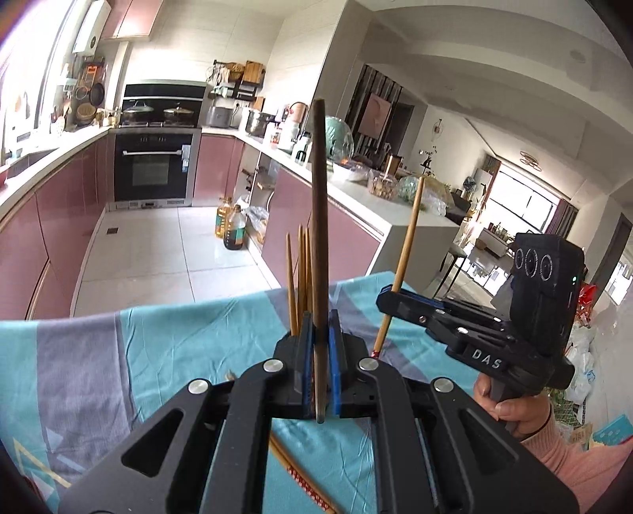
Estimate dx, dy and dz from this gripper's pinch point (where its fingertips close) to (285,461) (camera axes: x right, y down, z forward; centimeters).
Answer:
(-3.5, 19.1, 6.5)

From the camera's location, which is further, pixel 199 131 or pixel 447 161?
pixel 447 161

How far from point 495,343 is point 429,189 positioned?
45.16 inches

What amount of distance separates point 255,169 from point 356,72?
2.353 m

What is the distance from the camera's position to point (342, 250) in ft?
3.070

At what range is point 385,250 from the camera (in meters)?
0.786

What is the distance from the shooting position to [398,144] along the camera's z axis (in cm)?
387.0

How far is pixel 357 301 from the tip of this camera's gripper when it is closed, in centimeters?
37.0

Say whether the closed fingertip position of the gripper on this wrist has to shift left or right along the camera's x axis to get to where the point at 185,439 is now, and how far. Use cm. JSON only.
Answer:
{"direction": "left", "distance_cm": 3.4}

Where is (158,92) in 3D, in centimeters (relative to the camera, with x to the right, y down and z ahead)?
(-154.7, -158.7, 158.0)

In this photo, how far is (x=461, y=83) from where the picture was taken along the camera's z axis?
218.6cm

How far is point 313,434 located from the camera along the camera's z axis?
23.7 cm

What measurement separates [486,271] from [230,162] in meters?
4.244

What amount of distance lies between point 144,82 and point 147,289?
6.653 feet

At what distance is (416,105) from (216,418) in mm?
4807

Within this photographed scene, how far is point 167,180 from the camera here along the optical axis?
187.5 cm

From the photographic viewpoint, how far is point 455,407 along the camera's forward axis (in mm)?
53

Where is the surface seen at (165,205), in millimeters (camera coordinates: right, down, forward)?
(-1471, -489, 1993)

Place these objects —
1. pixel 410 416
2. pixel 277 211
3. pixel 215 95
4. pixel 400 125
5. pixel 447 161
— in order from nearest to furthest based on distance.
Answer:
pixel 410 416 → pixel 277 211 → pixel 215 95 → pixel 400 125 → pixel 447 161

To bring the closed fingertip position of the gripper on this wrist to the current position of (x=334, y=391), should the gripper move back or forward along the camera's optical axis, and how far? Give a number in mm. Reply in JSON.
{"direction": "back", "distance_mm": 59}

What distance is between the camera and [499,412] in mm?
127

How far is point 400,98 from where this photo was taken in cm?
334.4

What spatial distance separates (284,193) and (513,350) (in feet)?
4.266

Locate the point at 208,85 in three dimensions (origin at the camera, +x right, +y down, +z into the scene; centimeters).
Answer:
(-115.3, -179.2, 191.5)

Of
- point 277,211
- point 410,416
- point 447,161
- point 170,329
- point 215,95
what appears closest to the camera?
point 410,416

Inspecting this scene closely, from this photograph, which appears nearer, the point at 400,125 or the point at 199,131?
the point at 199,131

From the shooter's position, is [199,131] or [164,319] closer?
[164,319]
